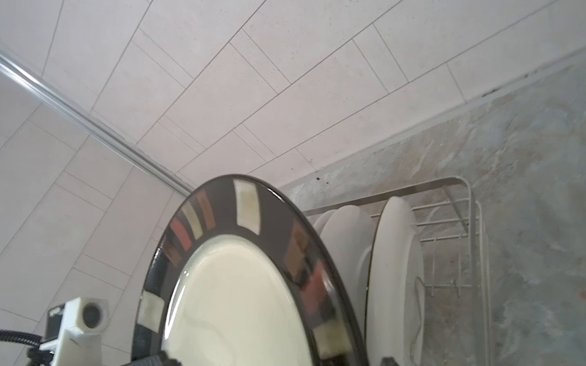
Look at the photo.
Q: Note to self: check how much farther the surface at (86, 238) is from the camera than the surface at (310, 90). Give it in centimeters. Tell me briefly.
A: Approximately 11 centimetres.
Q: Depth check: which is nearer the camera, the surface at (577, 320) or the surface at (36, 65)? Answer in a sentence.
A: The surface at (577, 320) is closer.
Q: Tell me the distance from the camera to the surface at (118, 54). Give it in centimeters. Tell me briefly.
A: About 62 centimetres from the camera.
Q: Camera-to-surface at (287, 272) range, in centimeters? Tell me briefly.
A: Looks like 13 centimetres.
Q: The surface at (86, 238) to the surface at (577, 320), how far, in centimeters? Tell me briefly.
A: Approximately 88 centimetres.
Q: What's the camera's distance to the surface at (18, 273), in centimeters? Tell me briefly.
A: Around 60 centimetres.
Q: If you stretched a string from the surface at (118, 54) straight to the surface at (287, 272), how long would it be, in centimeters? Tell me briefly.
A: Around 67 centimetres.
